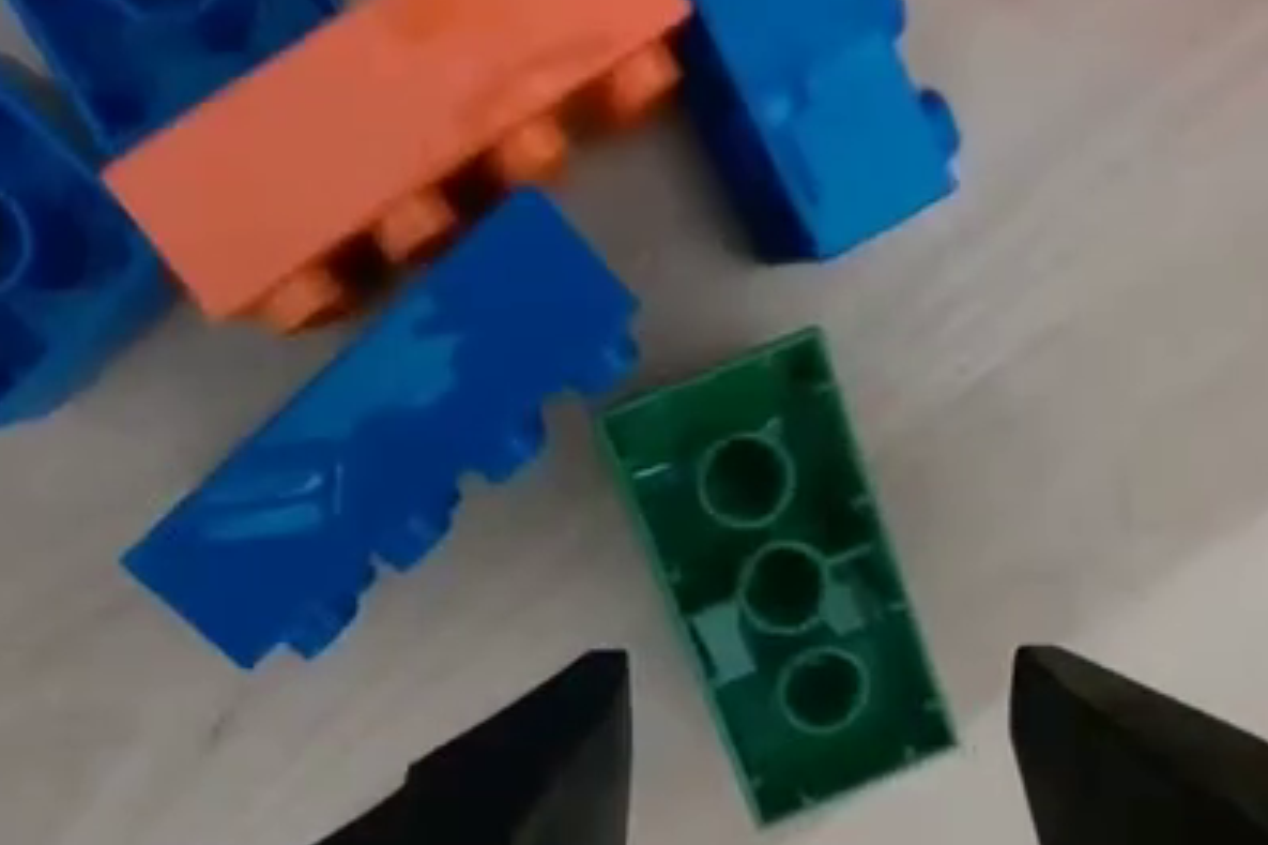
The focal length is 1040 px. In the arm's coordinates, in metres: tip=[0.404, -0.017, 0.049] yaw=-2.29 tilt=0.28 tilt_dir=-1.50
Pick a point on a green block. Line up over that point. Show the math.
Green block: at (775, 576)
Going straight down, the gripper lands at: (752, 604)
Gap right in the picture ≈ 0.002 m
Gap up in the picture ≈ 0.003 m
Picture right, in the arm's axes = (cos(yaw), sin(yaw)) = (cos(-2.29), sin(-2.29)) = (-0.659, -0.752)
Picture up, in the arm's axes = (-sin(yaw), cos(yaw)) = (0.752, -0.659)
Move = gap right · picture right + gap up · picture up = 0.002 · (-0.659, -0.752) + 0.003 · (0.752, -0.659) = (0.001, -0.003) m
Goal = tip + move = (0.404, -0.017) + (0.001, -0.003) = (0.405, -0.020) m
Length of the move = √(0.001² + (-0.003)²) = 0.003 m
Lined up before the move (within 0.02 m)? 0.003 < 0.02, so yes
